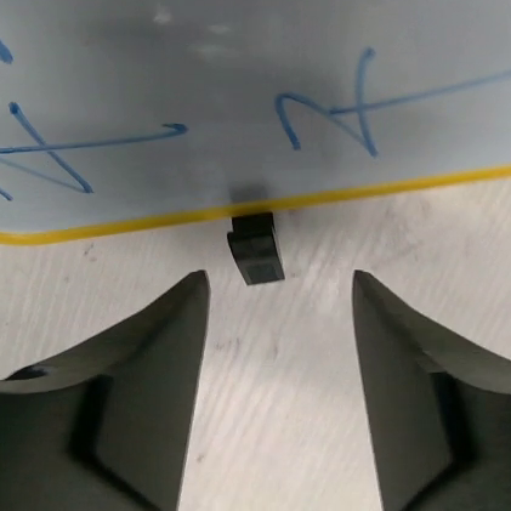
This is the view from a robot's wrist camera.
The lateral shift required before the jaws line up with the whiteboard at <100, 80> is 4 cm left.
